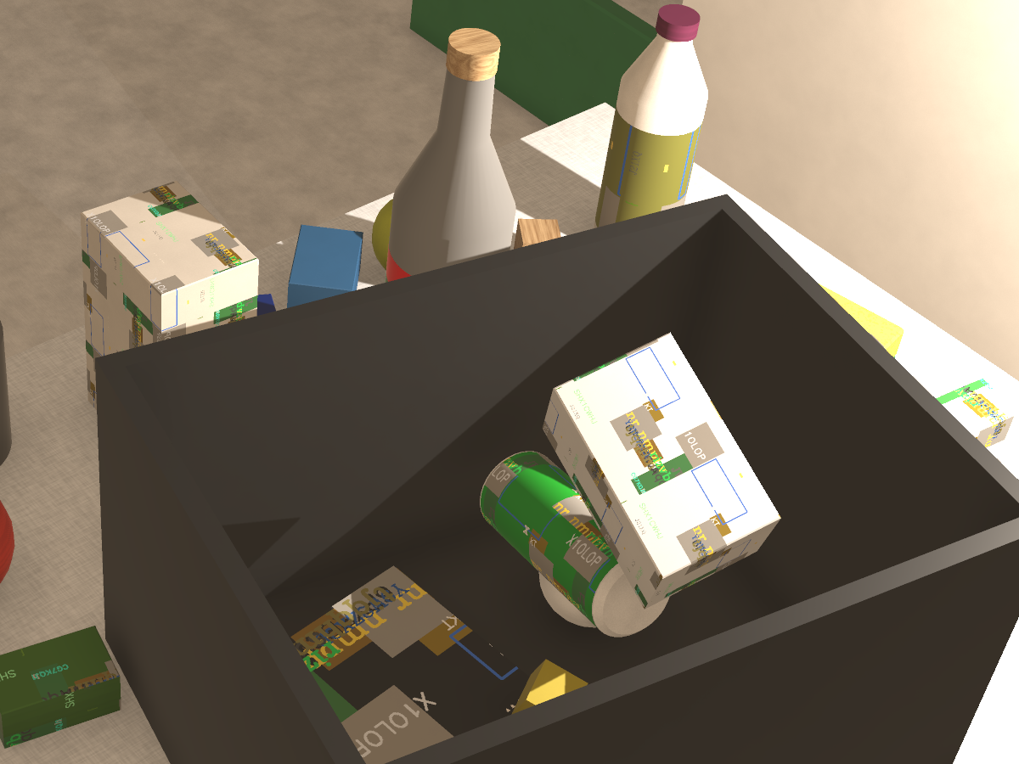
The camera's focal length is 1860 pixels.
Find the depth of point (968,461).
98 cm

Find the depth of the box at (56,686).
103 cm

Find the depth of the bottle at (655,124).
135 cm

Find the depth of the block at (323,264).
133 cm

